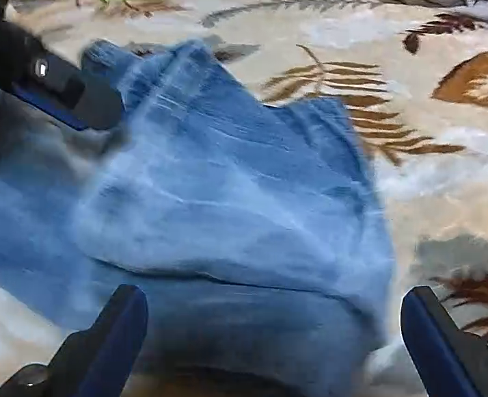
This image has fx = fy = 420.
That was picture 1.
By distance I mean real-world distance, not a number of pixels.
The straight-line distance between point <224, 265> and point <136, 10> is 47 cm.
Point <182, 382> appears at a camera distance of 18 cm.
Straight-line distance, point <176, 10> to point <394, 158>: 38 cm.
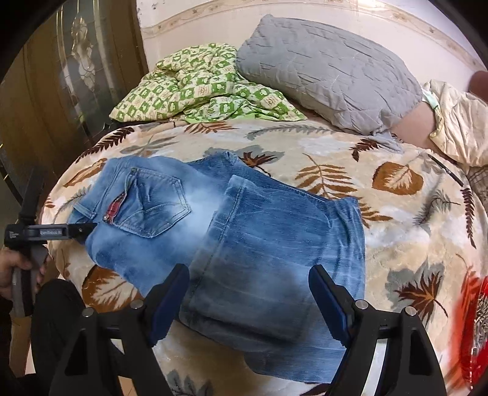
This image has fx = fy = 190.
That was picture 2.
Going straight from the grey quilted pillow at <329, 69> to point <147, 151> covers 52 cm.
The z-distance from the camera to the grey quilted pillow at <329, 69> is 35 cm.
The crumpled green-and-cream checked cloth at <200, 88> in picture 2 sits 44 cm from the camera.
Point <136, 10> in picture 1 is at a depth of 52 cm.
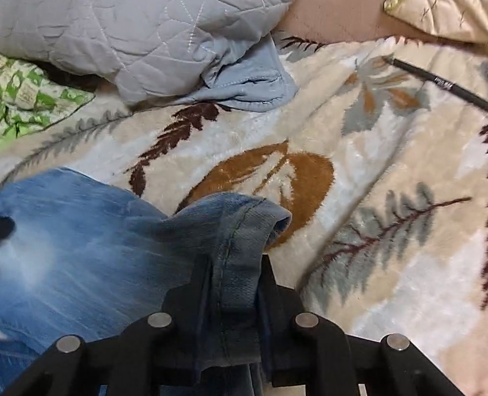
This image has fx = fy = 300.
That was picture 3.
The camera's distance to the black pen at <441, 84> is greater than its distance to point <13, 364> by 15 cm.
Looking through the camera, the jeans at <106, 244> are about 14 cm away.
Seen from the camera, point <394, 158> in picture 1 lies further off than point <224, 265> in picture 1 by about 9 cm.
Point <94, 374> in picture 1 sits 8 cm from the camera.
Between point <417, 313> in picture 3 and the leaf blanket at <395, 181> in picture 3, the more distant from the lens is the leaf blanket at <395, 181> in picture 3.
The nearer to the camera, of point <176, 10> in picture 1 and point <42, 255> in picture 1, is point <42, 255> in picture 1.
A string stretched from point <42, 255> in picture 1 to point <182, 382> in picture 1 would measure 10 cm.
